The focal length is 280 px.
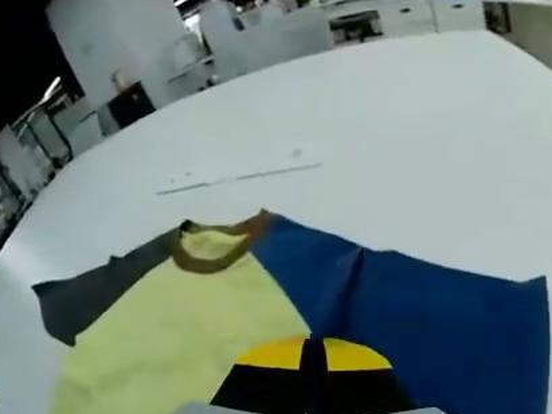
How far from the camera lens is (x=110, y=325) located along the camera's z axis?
27.3 cm

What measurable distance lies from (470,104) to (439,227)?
0.238 m

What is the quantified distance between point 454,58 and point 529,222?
45.9 centimetres

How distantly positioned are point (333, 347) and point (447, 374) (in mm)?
88

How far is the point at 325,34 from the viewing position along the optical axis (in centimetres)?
79.1

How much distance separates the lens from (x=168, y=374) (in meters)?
0.201

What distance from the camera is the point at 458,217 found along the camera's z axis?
0.204m

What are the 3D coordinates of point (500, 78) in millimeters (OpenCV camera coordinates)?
(372, -222, 335)

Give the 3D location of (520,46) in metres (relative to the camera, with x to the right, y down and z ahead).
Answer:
(2.490, -1.720, 1.787)

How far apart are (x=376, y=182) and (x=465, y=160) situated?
100 millimetres

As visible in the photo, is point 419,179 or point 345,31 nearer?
point 419,179

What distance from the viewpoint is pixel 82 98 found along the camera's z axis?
2568 mm

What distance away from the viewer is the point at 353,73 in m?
0.546

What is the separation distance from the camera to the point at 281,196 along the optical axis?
0.321 m

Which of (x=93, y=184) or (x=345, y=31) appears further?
(x=345, y=31)

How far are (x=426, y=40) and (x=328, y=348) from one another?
0.790m

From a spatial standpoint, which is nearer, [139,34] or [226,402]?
[226,402]

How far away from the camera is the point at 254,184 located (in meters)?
0.364

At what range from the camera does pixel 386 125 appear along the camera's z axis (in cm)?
34.8

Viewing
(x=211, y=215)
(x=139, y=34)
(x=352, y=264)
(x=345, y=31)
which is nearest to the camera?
(x=352, y=264)

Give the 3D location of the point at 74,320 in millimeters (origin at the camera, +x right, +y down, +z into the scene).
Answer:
(-293, 158, 309)

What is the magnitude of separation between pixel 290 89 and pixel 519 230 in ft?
1.781

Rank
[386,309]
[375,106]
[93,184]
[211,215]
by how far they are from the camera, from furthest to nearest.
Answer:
1. [93,184]
2. [375,106]
3. [211,215]
4. [386,309]
